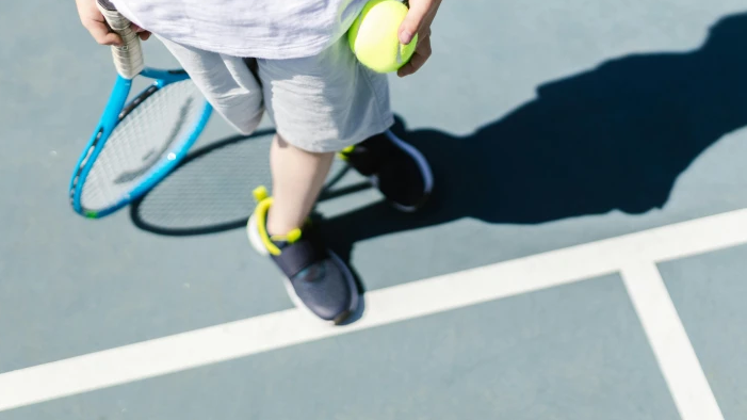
Which is nearer to the camera, would you say: the navy blue sneaker at 306,267 or the racket grip? Tell me briefly.

Looks like the racket grip.

Report the depth value at the gray shorts. Tell me briefly.

Depth: 1.10 m.

Measure the straight-line distance from the navy blue sneaker at 306,267 to the racket grip at 128,36. Tell me briefly.

About 0.37 m apart.

Between the spot at pixel 239,323 and the tennis ball at 380,35, what's closest to the camera? Tell me briefly.

The tennis ball at 380,35.

Could you estimate how far the spot at pixel 303,375 is from the camera? Tell me briefly.

Around 1.31 m.

